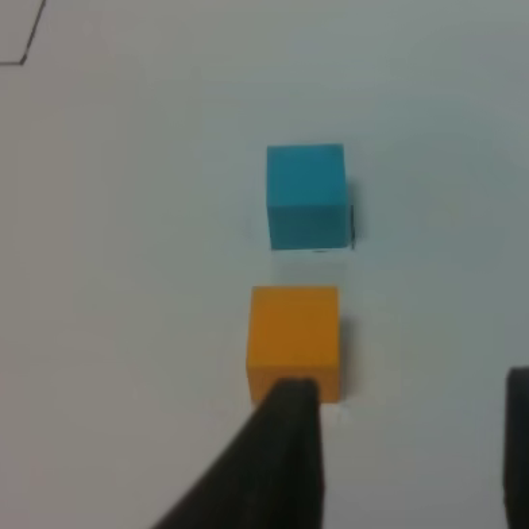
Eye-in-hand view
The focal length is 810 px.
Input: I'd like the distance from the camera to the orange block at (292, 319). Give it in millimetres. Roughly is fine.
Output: Approx. 361 mm.
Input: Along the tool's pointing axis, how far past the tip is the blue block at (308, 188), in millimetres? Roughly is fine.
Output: Approx. 280 mm.
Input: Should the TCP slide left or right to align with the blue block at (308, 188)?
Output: Left.
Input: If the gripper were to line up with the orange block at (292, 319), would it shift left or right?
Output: Left.
